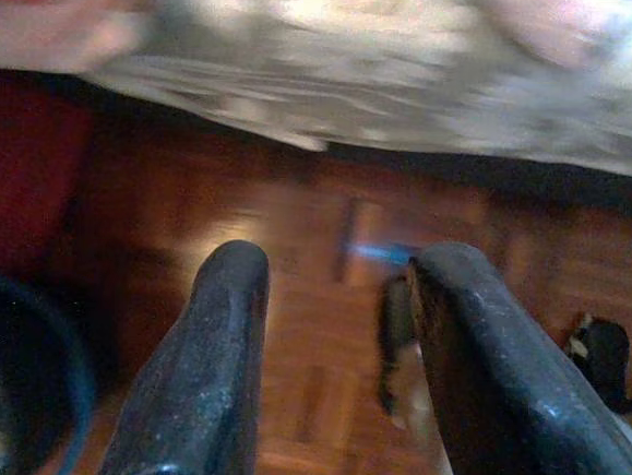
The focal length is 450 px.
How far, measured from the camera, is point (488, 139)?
36.3 cm

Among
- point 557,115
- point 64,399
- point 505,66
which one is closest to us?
point 505,66

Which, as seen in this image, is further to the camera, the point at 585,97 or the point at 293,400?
the point at 293,400

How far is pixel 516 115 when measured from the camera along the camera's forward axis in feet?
1.018

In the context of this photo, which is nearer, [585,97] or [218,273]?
[218,273]

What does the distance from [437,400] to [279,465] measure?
2.299 ft

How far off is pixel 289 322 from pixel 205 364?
636 mm

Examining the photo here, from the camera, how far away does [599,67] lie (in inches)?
10.19

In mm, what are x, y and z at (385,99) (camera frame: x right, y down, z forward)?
(50, -101, 322)

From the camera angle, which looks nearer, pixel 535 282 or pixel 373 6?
pixel 373 6

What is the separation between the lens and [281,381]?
689mm

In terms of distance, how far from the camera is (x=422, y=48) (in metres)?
0.270

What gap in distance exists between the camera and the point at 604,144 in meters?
0.333

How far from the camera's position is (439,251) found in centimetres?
9.3

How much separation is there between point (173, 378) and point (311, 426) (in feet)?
2.268

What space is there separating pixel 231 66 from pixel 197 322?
0.293 m

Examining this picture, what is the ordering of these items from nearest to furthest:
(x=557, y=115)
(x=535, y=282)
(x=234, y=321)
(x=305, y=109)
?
(x=234, y=321)
(x=557, y=115)
(x=305, y=109)
(x=535, y=282)

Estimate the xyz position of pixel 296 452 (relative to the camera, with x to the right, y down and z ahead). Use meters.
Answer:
(-0.032, 0.342, 0.694)

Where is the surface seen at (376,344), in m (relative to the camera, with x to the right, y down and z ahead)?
(0.091, 0.165, 0.678)

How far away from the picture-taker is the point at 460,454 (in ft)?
0.242

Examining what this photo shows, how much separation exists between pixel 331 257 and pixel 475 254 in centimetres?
58.9

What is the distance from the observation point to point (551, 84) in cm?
26.8

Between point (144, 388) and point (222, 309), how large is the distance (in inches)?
0.61
